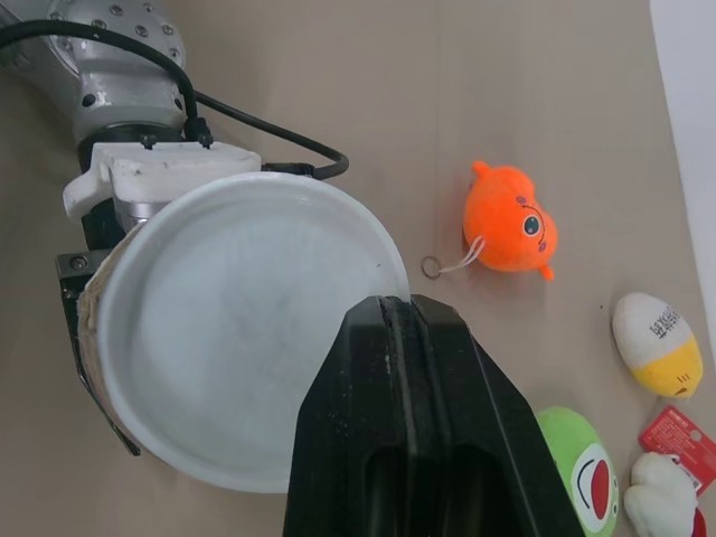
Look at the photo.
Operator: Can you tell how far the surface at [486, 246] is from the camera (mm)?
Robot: 324 mm.
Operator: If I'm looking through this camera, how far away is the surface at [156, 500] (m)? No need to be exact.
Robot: 0.22 m.
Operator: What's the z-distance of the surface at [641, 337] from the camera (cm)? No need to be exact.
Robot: 39 cm.
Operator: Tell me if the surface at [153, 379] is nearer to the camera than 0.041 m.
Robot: No.
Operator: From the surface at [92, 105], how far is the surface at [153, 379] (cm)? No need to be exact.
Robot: 15 cm.
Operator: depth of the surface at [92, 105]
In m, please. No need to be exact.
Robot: 0.19 m.
